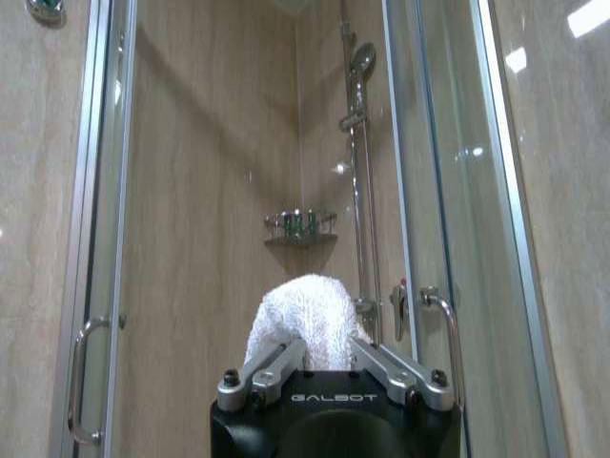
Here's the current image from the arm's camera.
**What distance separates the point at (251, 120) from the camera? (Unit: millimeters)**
1377 mm

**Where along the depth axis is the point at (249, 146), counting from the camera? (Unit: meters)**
1.352 m

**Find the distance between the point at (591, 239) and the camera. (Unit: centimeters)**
70.7 cm

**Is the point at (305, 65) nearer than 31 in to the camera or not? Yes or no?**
no

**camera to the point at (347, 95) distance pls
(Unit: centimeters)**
127.0 cm

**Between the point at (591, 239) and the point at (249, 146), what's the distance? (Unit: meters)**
1.149 m

